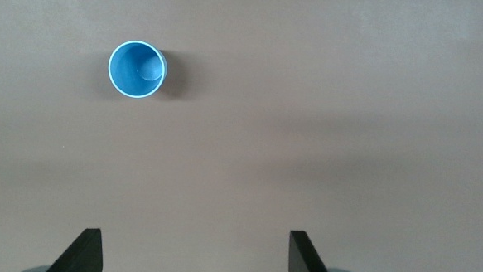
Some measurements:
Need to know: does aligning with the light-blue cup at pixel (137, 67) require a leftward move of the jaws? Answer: yes
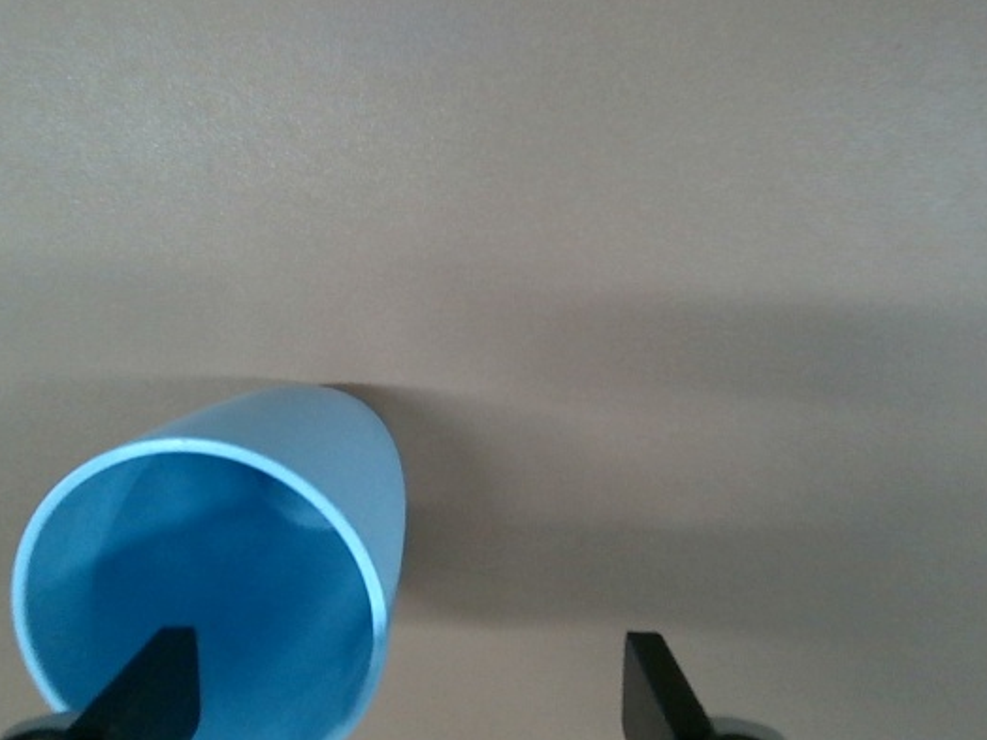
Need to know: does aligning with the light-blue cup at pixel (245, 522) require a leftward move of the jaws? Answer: yes
